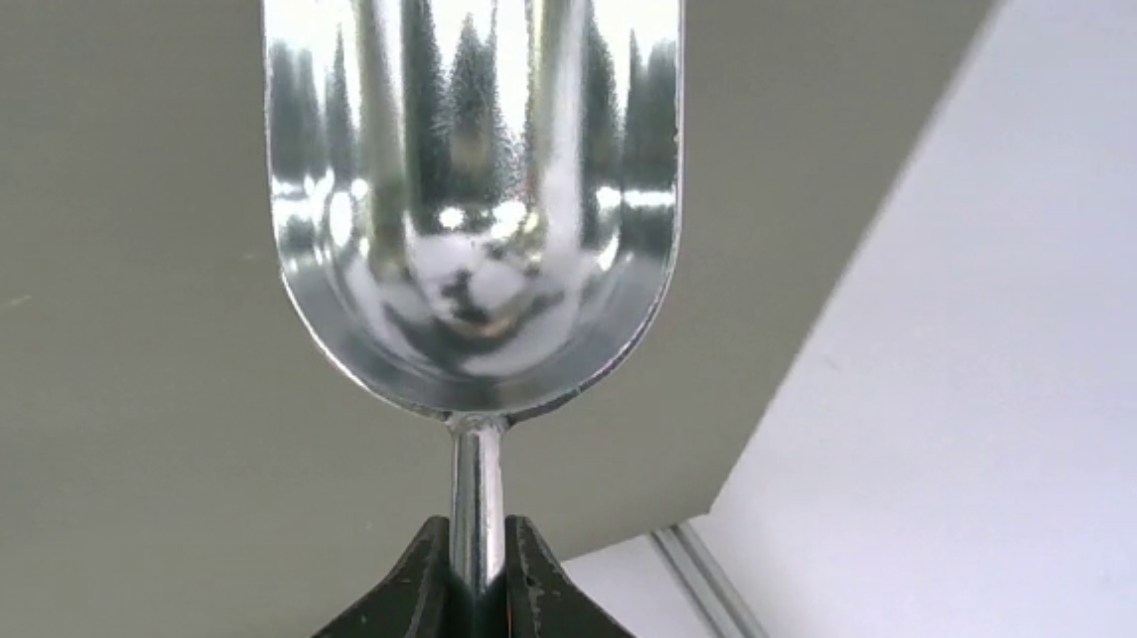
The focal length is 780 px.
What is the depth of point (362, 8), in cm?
9.9
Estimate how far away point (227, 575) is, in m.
0.468
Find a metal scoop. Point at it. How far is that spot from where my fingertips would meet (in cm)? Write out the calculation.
Where the fingertips would meet: at (481, 530), depth ≈ 14.9 cm
Metal scoop: at (476, 94), depth ≈ 10.1 cm
Ahead = object depth − fingertip depth = 10.1 − 14.9 = -4.8 cm
Right of the fingertips ≈ 0.0 cm
Down from the fingertips ≈ -6.3 cm
Distance = √(ahead² + right² + down²) = √((-4.8)² + 0.0² + (-6.3)²) = 7.9 cm
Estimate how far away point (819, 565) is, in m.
0.599
